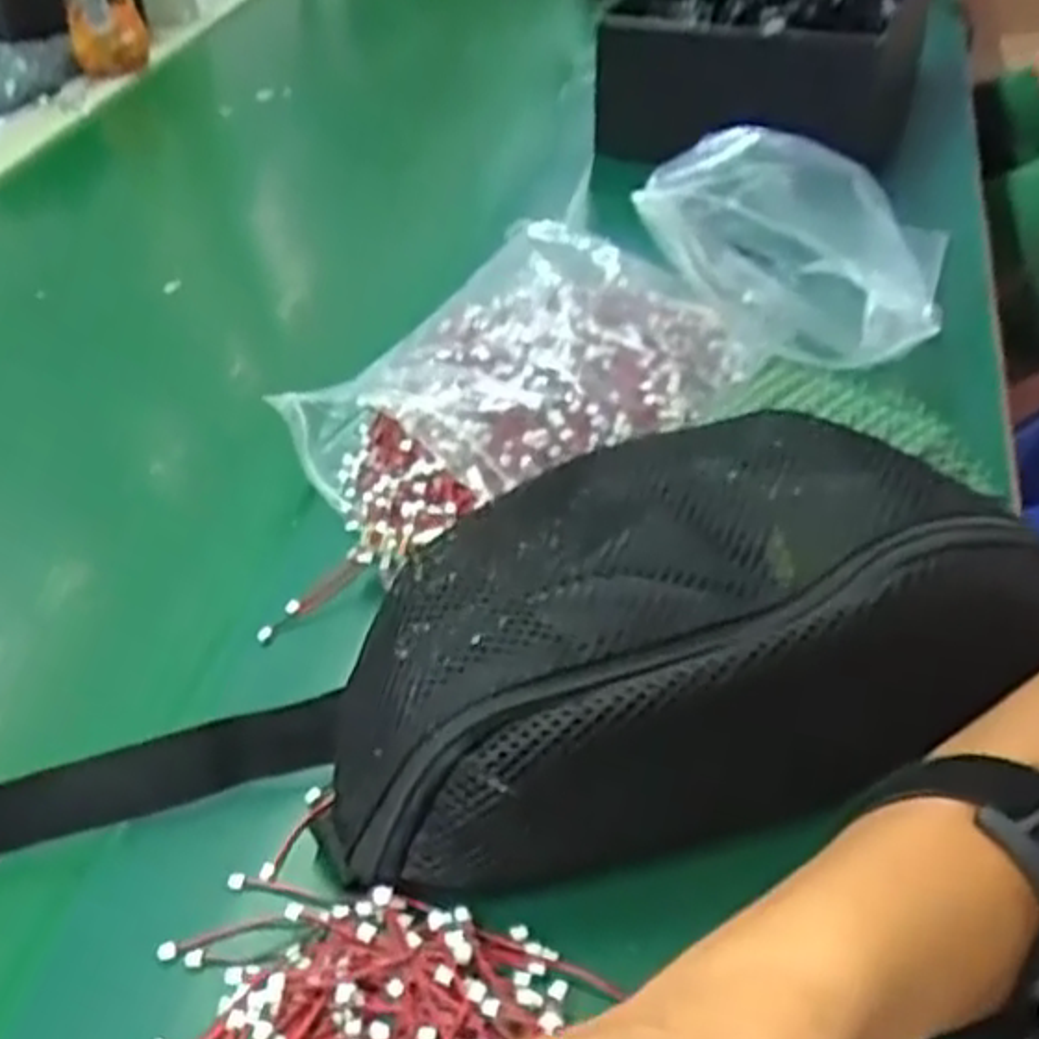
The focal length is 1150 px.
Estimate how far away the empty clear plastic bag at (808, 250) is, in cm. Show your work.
Edges: (688, 150), (916, 348)
Physical span ≈ 14.0 cm
Span in pixels = sqrt((916 - 688)^2 + (348 - 150)^2) = 302 px
Depth = focal length * physical span / span in pixels = 1150 * 14.0 / 302 = 53.3 cm
